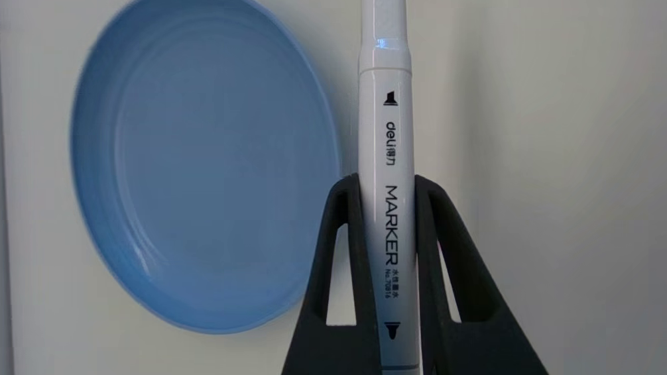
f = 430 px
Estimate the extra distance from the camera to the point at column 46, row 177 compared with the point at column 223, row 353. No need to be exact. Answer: How much farther the point at column 46, row 177 is than the point at column 223, row 353 from the camera: 71 mm.
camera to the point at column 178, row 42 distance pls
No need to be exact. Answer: Looking through the camera, the point at column 178, row 42 is about 276 mm away.
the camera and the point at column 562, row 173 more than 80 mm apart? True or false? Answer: true
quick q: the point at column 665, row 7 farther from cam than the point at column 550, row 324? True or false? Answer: false
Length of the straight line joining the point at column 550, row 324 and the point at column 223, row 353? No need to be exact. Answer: Between the point at column 550, row 324 and the point at column 223, row 353, the distance is 221 mm.
